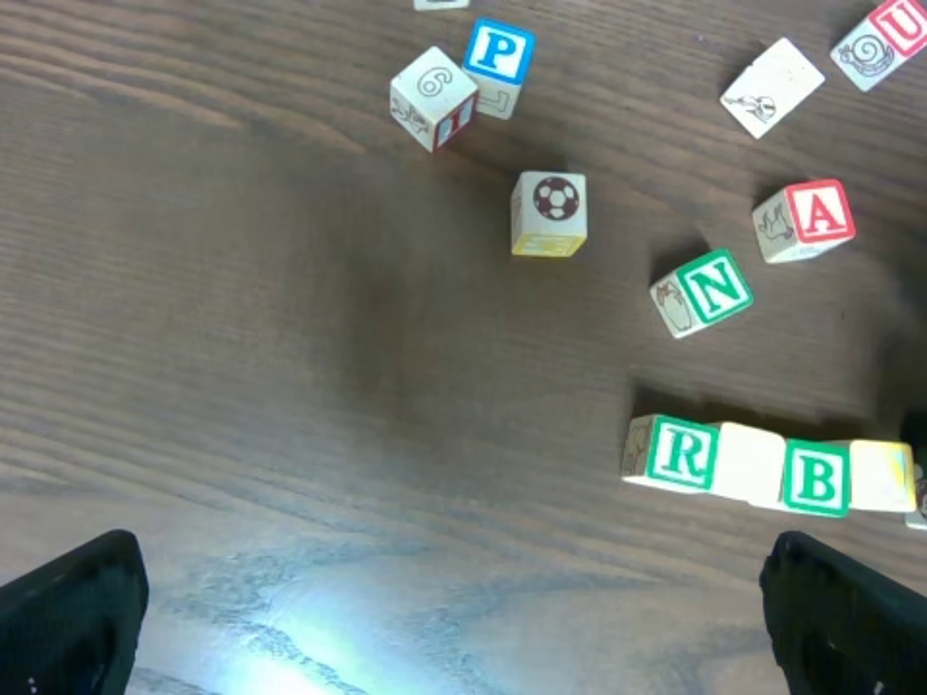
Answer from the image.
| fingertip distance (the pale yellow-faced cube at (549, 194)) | 22.0 cm. |
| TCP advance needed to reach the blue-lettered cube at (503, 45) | 25.8 cm. |
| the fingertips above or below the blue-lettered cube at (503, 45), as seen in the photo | Below. |
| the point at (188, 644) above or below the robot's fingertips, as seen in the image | Below. |
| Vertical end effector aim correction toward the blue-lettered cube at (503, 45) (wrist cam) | Up. |
